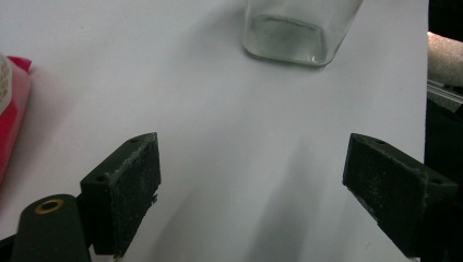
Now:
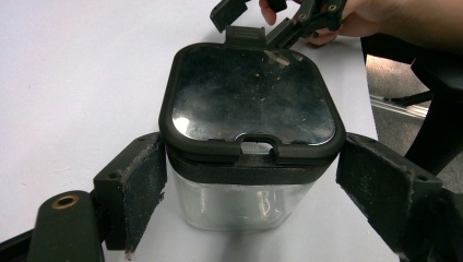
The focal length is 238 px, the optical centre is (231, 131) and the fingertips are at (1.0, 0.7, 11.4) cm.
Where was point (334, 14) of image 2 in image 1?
out of view
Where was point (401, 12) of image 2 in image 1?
out of view
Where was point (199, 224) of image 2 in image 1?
[254, 50]
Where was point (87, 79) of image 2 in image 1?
out of view
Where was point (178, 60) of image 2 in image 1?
out of view
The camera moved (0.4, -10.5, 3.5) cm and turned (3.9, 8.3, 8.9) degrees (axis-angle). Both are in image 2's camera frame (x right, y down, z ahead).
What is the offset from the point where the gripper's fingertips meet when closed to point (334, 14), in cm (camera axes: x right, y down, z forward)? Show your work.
In image 1: out of view, so can't triangulate
Depth by eye: about 18.6 cm
Right of the camera = (x - centre x) * depth / focal length = (334 - 231) * 18.6 / 238 = 8.0 cm
Down from the camera = (y - centre y) * depth / focal length = (14 - 131) * 18.6 / 238 = -9.1 cm
From the fingertips = (right, down, depth) - fingertips = (8.0, -9.1, 18.6) - (1.0, 0.7, 11.4) = (7.0, -9.8, 7.2) cm
Would the fingertips close on that exact spot? no
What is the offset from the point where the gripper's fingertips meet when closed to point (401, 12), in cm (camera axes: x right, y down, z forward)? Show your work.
In image 1: out of view, so can't triangulate
Depth by eye: about 24.4 cm
Right of the camera: about 17.6 cm
Down from the camera: about -12.3 cm
From the fingertips = (right, down, depth) - fingertips = (17.6, -12.3, 24.4) - (1.0, 0.7, 11.4) = (16.6, -13.0, 13.0) cm
Would the fingertips close on that exact spot? no
